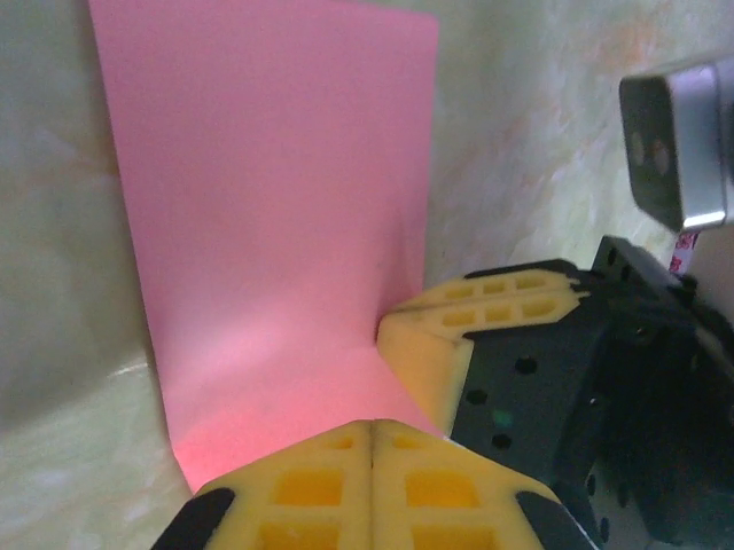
**So how far away from us is the spot at pixel <24, 197> in this picture (cm)?**
7.7

**Could you estimate how far the paper @ <276, 195> is from the camera (cm)?**
11.3

**please estimate depth for the spot at pixel <473, 175>
[cm]**
17.6

**Estimate the distance between the camera and the spot at pixel <213, 379>. [cm]**
11.5

**What's the range from the camera to the spot at pixel <162, 183> (cm)?**
9.2

**From the viewpoint of this shot, is the spot at pixel <617, 508> under 5.1 cm away?**
no

**What is the depth value of the spot at pixel <349, 245> (cm)?**
13.7

